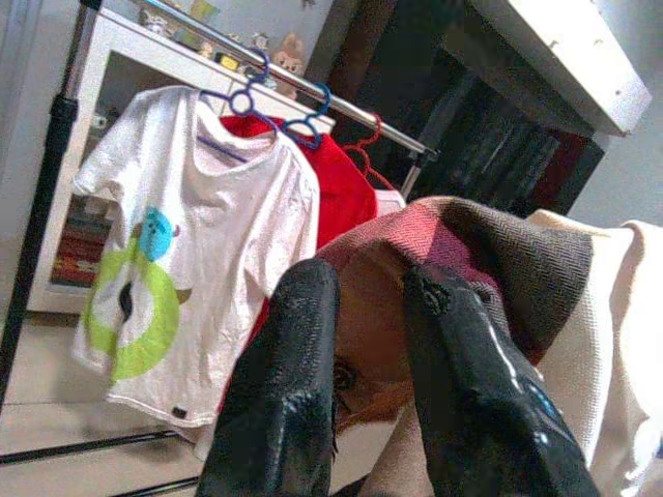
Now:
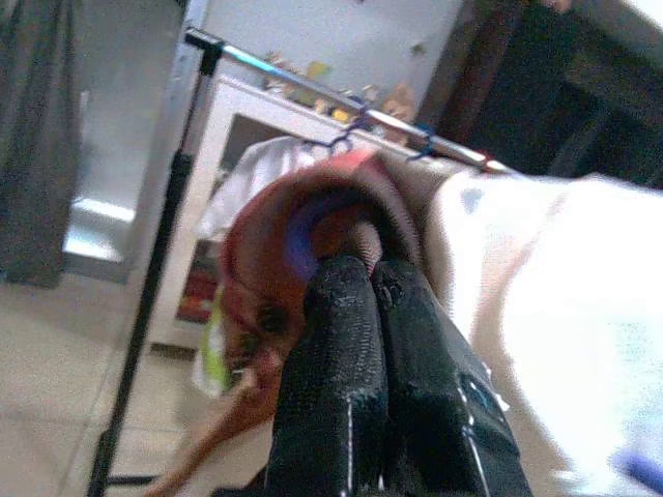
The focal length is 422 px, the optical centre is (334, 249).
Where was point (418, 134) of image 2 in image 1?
[318, 93]
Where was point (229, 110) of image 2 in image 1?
[106, 46]
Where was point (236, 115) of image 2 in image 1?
[111, 52]
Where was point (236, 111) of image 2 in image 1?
[112, 47]
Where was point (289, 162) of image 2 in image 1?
[186, 112]
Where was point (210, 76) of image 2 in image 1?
[95, 8]
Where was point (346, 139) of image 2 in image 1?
[246, 93]
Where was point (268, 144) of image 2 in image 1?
[160, 92]
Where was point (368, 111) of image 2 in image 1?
[269, 65]
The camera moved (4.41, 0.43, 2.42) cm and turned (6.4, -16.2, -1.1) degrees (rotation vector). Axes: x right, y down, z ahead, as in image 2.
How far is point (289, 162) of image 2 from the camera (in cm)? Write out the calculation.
Match in image 1: (186, 112)
Lens distortion: small
With the camera's turn undone = (186, 112) rotated by (-6.4, 16.2, 1.1) degrees = (315, 167)
Disparity in x = 315 - 289 = 26 px
Pixels from centre = 315 - 334 = -19 px
Depth = (focal length × move right - pixels from centre × move ahead) / disparity = (422 × 4.41 - (-19) × 2.42) / 26 = (1861.02 - (-45.98)) / 26 = 1907 / 26 = 73.3 cm
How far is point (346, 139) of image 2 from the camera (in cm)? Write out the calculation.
Match in image 1: (246, 93)
Lens distortion: small
With the camera's turn undone = (246, 93) rotated by (-6.4, 16.2, 1.1) degrees = (370, 147)
Disparity in x = 370 - 346 = 24 px
Pixels from centre = 370 - 334 = 36 px
Depth = (focal length × move right - pixels from centre × move ahead) / disparity = (422 × 4.41 - 36 × 2.42) / 24 = (1861.02 - 87.12) / 24 = 1773.9 / 24 = 73.9 cm
